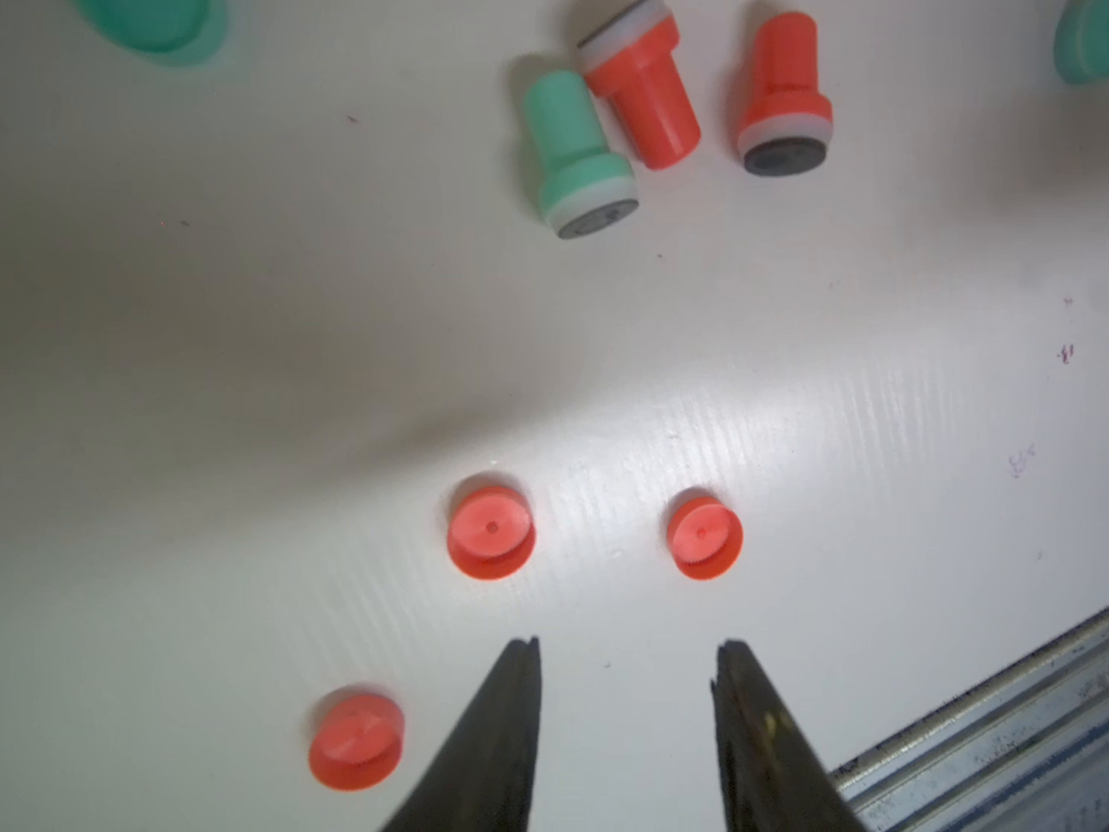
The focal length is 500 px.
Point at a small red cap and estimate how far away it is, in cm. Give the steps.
Pixel: (356, 749)
Opposite edges: (320, 725), (398, 761)
Size in the image = √((398 - 320)² + (761 - 725)²) = 86 px
True size ≈ 2.7 cm
Distance = focal length × true size / size in the image = 500 × 2.7 / 86 = 15.7 cm
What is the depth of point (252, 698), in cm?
14.9
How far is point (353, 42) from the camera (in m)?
0.123
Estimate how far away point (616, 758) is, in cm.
18.9
